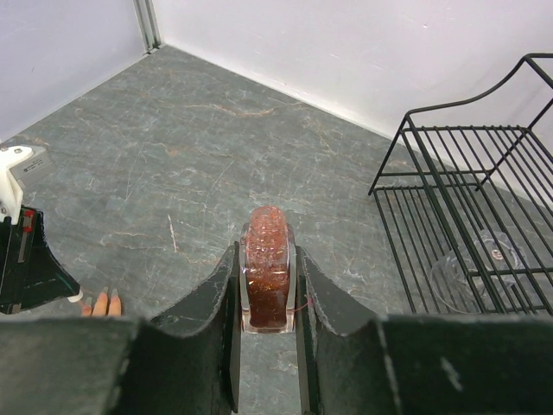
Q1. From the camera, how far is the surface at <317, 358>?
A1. 2.9 in

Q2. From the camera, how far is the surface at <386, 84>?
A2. 24.3 in

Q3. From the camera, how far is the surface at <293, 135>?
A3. 25.3 in

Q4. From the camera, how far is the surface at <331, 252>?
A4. 19.6 in

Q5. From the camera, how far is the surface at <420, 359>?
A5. 1.3 in

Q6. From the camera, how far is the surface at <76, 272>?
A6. 18.0 in

